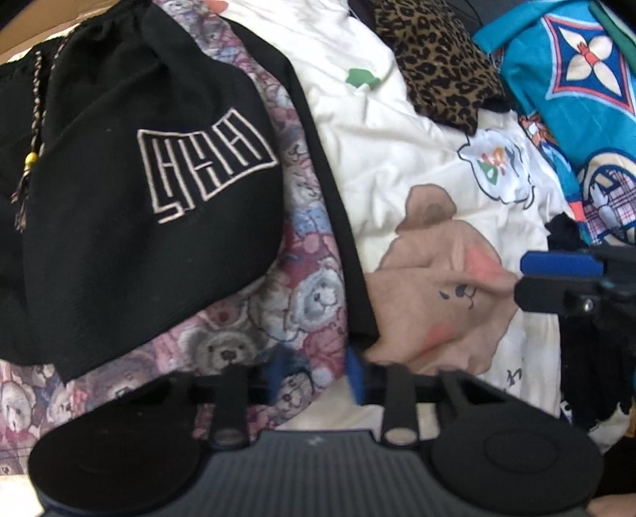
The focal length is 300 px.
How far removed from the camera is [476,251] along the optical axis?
238mm

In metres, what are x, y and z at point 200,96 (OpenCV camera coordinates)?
(-0.087, -0.140, 0.180)

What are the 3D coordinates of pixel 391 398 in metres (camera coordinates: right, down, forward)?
(0.022, 0.033, 0.075)

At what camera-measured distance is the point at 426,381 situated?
0.281 feet

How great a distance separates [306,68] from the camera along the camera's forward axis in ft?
0.813

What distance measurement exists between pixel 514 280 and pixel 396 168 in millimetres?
158

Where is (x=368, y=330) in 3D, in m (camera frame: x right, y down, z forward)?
(0.034, 0.032, 0.179)

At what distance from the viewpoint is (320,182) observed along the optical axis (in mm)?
198

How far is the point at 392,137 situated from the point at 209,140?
16.8 cm

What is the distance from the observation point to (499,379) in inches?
8.93

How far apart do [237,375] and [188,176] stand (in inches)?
5.04

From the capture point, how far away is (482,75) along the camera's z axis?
279mm

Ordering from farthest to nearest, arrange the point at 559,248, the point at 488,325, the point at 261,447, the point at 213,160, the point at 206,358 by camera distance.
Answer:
1. the point at 559,248
2. the point at 488,325
3. the point at 213,160
4. the point at 206,358
5. the point at 261,447

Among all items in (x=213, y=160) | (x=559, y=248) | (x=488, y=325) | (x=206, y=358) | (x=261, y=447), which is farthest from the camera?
(x=559, y=248)

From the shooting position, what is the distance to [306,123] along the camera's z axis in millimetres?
204

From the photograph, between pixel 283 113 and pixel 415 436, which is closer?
pixel 415 436

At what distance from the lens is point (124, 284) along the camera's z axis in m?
0.128

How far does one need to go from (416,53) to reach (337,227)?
26.9 cm

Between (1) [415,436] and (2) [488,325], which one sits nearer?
(1) [415,436]

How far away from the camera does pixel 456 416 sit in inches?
2.50

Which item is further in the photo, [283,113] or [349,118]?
[349,118]

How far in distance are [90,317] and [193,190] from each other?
0.092m

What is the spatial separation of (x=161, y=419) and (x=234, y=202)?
0.124m
